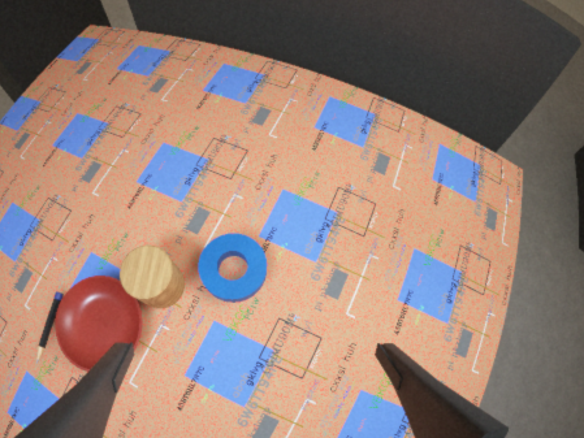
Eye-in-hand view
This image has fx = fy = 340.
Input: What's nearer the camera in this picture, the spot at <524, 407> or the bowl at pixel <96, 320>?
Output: The bowl at pixel <96, 320> is nearer.
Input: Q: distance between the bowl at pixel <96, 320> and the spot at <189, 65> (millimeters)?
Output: Best guess: 399 mm.
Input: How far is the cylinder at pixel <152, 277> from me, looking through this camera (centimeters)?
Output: Roughly 29.6 cm.
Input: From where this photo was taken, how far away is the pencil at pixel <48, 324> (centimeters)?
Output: Roughly 30.8 cm.
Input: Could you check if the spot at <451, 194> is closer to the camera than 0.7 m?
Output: Yes.
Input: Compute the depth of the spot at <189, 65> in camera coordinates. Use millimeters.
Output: That's 492 mm.
